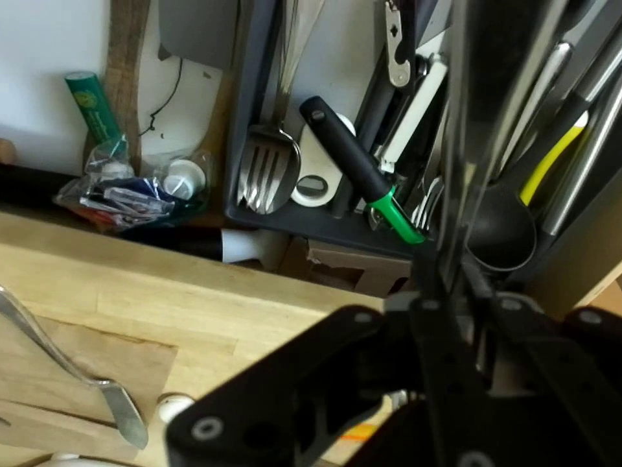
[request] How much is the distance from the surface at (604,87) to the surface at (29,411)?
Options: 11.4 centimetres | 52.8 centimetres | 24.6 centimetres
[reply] 52.8 centimetres
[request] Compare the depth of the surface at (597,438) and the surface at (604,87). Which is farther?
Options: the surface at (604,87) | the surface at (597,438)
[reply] the surface at (604,87)
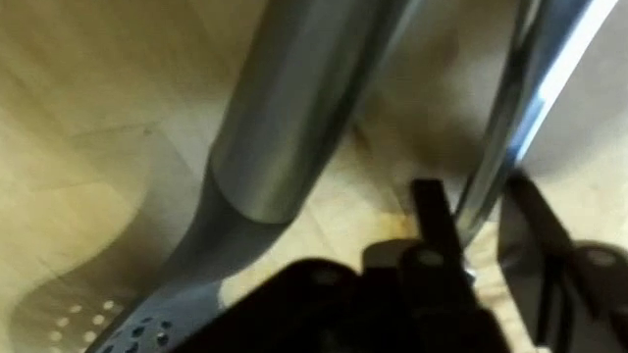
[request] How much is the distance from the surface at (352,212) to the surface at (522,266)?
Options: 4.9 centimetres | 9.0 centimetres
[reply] 4.9 centimetres
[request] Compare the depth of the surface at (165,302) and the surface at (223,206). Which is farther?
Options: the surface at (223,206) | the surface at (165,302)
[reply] the surface at (165,302)
